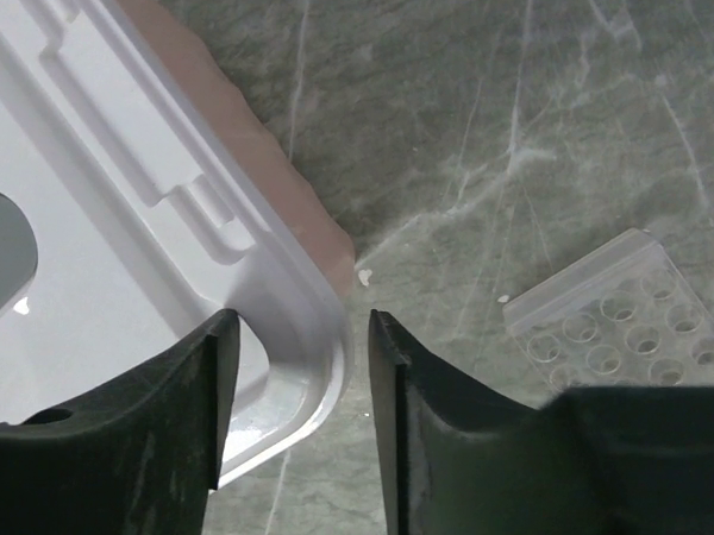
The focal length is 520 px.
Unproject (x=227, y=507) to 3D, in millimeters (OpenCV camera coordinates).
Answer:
(-91, 167, 356)

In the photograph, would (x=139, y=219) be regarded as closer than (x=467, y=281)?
Yes

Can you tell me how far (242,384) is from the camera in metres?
0.153

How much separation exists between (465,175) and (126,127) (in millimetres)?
179

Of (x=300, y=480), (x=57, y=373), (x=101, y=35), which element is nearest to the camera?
(x=101, y=35)

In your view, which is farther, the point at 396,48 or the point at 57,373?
the point at 396,48

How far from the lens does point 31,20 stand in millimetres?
135

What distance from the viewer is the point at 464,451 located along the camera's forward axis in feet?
0.190

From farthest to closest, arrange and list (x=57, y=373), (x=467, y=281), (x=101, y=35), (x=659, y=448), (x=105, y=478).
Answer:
1. (x=467, y=281)
2. (x=57, y=373)
3. (x=101, y=35)
4. (x=105, y=478)
5. (x=659, y=448)

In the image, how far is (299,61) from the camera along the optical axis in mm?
276

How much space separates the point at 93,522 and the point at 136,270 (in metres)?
0.097

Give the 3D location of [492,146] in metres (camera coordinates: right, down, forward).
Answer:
(0.068, -0.062, 0.266)

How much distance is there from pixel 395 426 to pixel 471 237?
0.191 meters

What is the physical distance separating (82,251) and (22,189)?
0.027 metres

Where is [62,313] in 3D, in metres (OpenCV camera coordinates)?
(-0.093, 0.014, 0.156)

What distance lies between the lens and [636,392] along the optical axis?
1.44 inches

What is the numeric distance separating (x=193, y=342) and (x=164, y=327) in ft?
0.124

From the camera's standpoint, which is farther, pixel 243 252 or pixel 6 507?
pixel 243 252

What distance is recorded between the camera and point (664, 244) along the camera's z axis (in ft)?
0.857

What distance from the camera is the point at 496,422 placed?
7.0cm

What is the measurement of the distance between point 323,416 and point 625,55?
217mm

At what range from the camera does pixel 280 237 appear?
0.147 metres

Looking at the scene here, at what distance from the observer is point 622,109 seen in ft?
0.823
